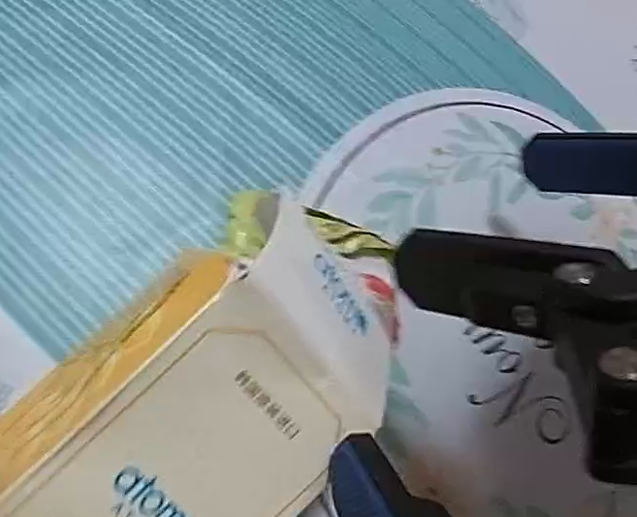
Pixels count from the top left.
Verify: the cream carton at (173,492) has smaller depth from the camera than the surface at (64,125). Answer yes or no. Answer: yes
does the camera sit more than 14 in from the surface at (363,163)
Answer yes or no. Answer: no
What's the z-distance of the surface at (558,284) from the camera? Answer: 0.124 m, roughly.
